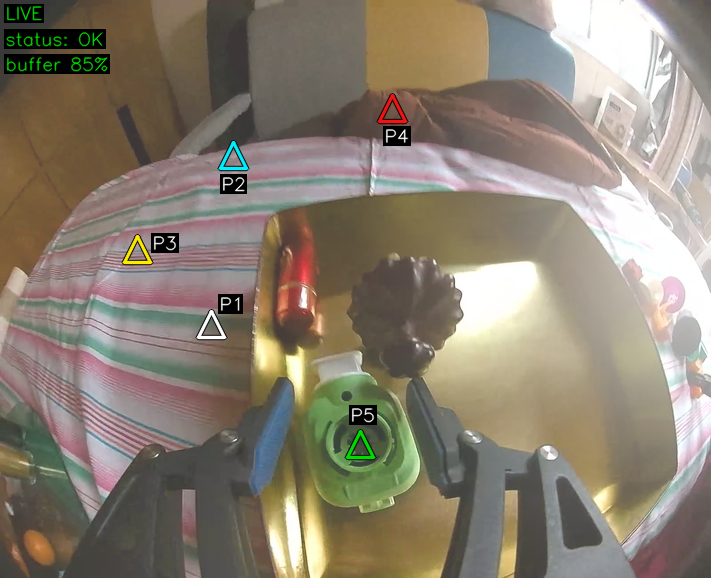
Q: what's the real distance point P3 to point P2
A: Approx. 201 mm.
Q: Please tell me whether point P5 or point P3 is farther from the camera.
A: Point P3.
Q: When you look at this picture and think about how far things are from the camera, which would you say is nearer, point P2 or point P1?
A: Point P1.
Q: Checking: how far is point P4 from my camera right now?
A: Approx. 302 mm.
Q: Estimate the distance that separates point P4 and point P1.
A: Approx. 354 mm.
